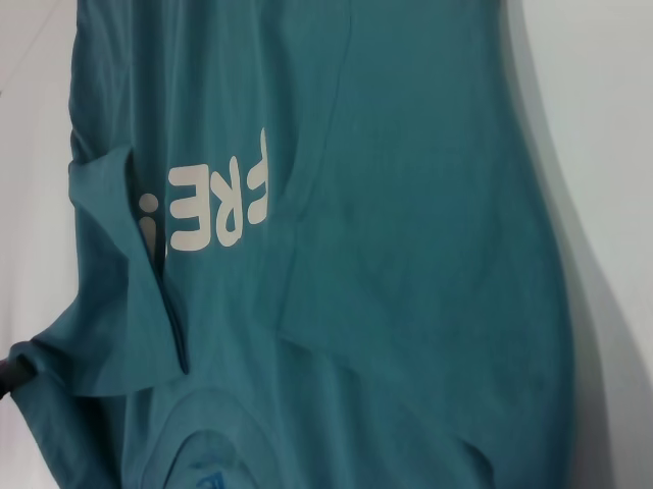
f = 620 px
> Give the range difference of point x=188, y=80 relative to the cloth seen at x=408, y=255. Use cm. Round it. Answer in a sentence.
The depth of point x=188, y=80 exceeds that of the cloth seen at x=408, y=255 by 16 cm.
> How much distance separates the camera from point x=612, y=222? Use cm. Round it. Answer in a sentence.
The z-distance from the camera to point x=612, y=222 is 20 cm.
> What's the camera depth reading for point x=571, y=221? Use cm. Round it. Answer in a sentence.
The z-distance from the camera to point x=571, y=221 is 21 cm.
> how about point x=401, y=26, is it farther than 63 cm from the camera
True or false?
false
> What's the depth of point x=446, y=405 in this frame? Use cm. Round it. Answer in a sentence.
The z-distance from the camera to point x=446, y=405 is 23 cm.
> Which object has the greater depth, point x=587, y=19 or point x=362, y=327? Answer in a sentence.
Of the pair point x=587, y=19 and point x=362, y=327, the one farther out is point x=362, y=327.
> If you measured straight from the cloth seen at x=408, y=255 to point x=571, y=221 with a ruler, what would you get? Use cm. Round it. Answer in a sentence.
The direct distance between the cloth seen at x=408, y=255 and point x=571, y=221 works out to 6 cm.
